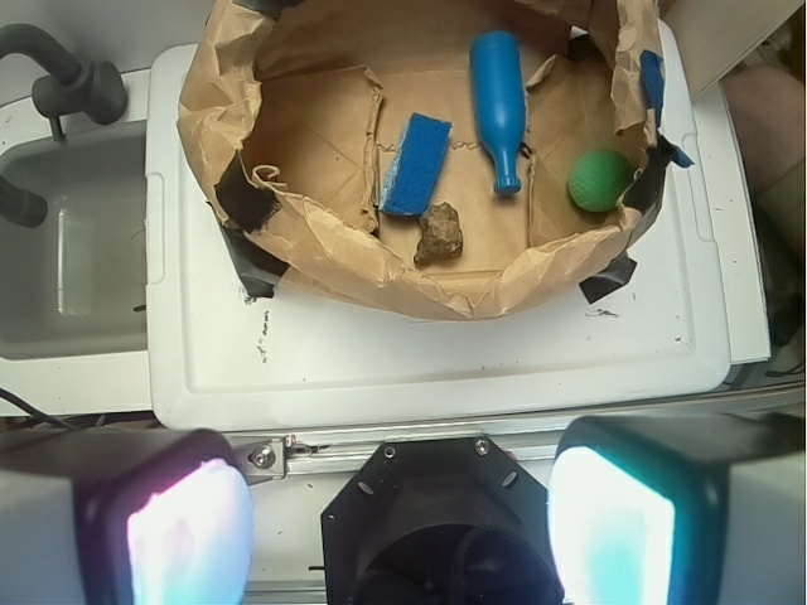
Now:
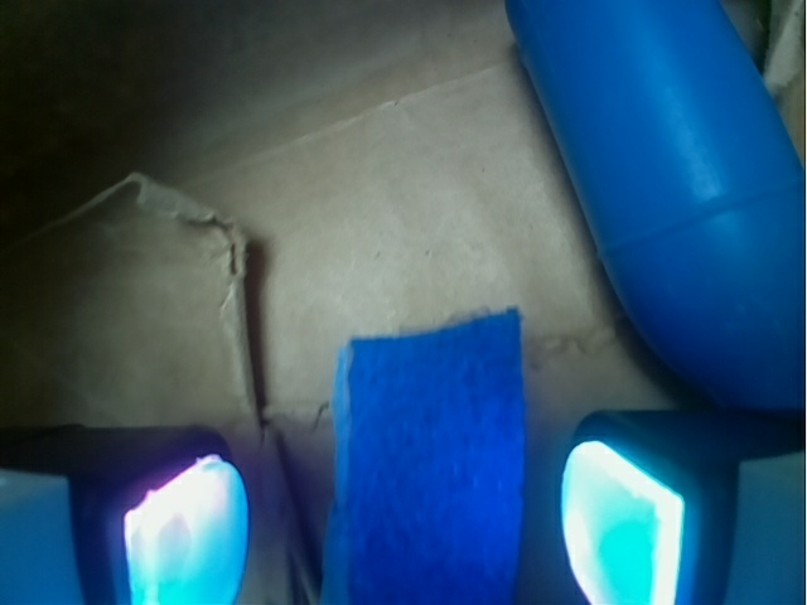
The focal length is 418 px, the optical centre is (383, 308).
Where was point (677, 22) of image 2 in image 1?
[501, 64]
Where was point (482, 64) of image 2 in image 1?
[461, 68]
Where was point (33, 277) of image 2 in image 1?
[303, 88]
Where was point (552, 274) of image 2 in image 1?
[464, 127]
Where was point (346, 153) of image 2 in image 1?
[415, 81]
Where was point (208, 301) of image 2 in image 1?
[365, 109]
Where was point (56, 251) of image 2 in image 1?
[316, 82]
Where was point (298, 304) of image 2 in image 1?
[390, 118]
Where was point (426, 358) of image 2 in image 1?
[427, 122]
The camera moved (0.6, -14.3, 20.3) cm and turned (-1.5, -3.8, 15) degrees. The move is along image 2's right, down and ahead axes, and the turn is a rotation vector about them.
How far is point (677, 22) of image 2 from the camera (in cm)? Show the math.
Match in image 1: (501, 64)
Lens distortion: too large to triangulate
Depth by eye ≈ 5.6 cm
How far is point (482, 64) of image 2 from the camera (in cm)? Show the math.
Match in image 1: (461, 68)
Lens distortion: small
Corrected for the turn = (461, 68) rotated by (1.5, 3.8, -15) degrees = (423, 35)
Disparity in x = 423 - 482 = -59 px
Pixels from centre = 423 - 383 = 40 px
Depth = (focal length × move right - pixels from centre × move ahead) / disparity = (418 × 0.6 - 40 × 20.3) / (-59) = (250.8 - 812) / (-59) = -561.2 / (-59) = 9.5 cm
